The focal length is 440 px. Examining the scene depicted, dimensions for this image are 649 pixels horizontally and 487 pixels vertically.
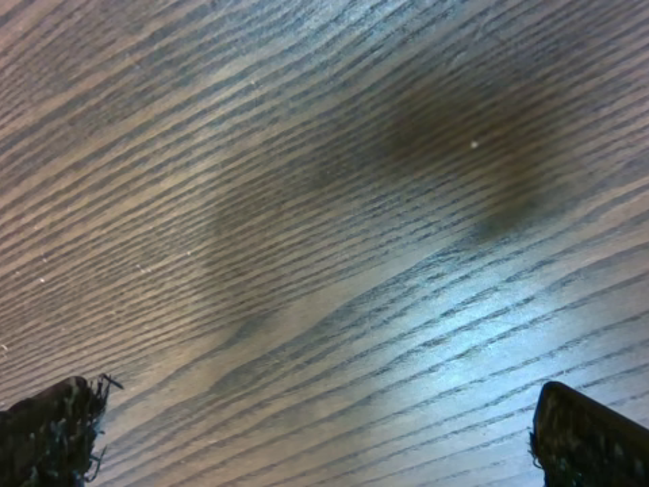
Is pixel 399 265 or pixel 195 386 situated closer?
pixel 399 265

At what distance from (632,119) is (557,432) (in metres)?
0.081

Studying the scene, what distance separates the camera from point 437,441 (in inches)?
6.30

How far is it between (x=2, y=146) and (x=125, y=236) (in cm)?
5.0

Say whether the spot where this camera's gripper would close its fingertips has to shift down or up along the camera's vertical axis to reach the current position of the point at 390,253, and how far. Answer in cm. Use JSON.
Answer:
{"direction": "up", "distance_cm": 3.1}

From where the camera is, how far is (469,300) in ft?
0.452

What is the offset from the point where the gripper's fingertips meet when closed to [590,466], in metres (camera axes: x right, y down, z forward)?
(0.048, 0.005, -0.017)

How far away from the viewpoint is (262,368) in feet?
0.528

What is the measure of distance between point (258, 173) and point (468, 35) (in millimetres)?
69

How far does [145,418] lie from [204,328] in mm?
56

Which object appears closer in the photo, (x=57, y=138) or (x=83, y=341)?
(x=57, y=138)

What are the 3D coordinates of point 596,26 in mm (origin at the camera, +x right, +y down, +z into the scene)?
(66, -53, 106)

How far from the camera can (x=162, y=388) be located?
0.173m

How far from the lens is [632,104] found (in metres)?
0.111

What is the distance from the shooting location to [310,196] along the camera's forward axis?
0.439 feet

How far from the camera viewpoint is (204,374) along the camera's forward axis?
0.166m

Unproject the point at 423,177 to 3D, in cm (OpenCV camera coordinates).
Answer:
(2.9, -1.9, 12.6)

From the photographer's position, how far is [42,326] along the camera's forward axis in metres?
0.172

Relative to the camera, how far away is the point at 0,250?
0.161 meters

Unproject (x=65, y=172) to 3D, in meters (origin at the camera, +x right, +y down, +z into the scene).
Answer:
(-0.086, -0.024, 0.145)

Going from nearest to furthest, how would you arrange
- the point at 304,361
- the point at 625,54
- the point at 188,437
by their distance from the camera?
the point at 625,54 < the point at 304,361 < the point at 188,437

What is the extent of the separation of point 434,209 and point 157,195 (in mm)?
88

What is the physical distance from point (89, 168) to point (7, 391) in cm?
11.7

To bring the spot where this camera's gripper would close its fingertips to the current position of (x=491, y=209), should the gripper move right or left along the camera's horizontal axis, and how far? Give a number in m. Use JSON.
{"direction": "right", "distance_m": 0.049}

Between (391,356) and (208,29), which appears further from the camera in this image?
(391,356)

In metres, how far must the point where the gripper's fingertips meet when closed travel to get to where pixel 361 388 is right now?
0.066

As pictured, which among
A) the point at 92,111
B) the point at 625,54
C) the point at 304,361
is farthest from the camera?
the point at 304,361
